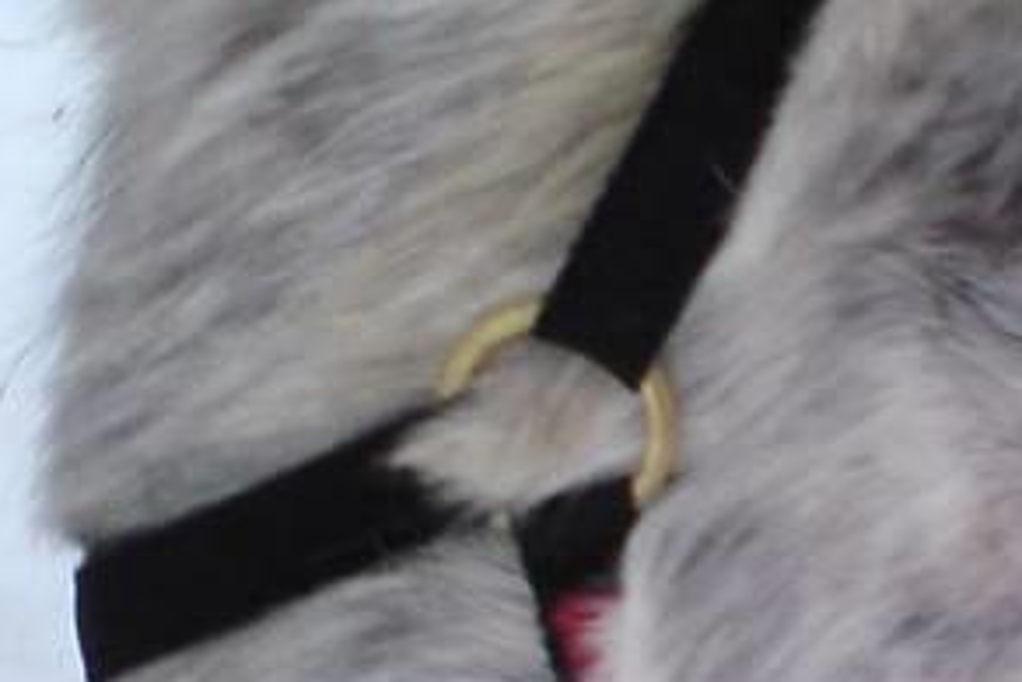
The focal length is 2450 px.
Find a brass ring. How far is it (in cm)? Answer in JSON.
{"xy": [519, 330], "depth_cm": 52.9}
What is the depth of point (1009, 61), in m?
0.50
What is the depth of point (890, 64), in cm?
50.5
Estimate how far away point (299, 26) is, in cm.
54.7
